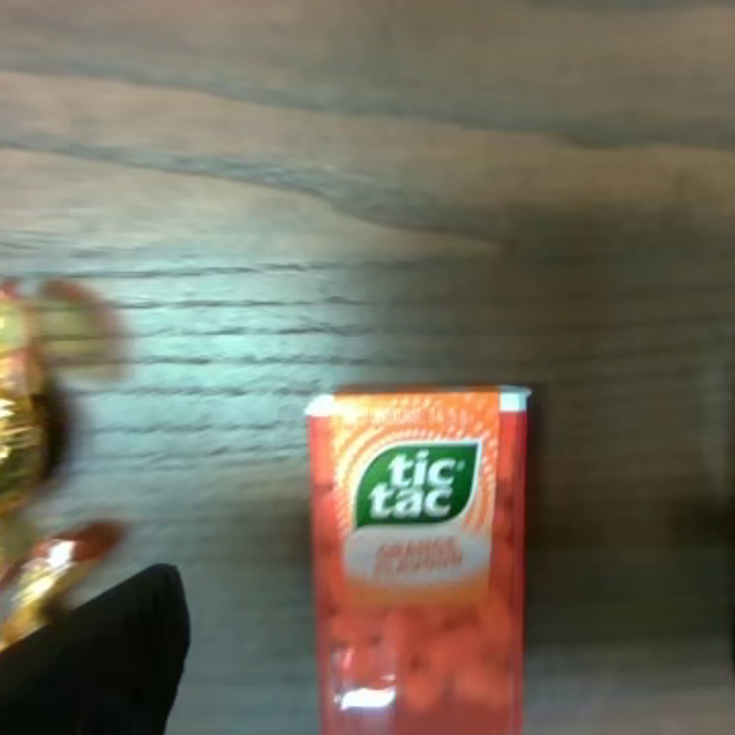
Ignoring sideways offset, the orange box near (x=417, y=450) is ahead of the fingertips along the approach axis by 1.8cm.
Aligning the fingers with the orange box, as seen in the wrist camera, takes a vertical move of 1.7cm up.
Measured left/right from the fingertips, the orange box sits 0.6cm to the left.
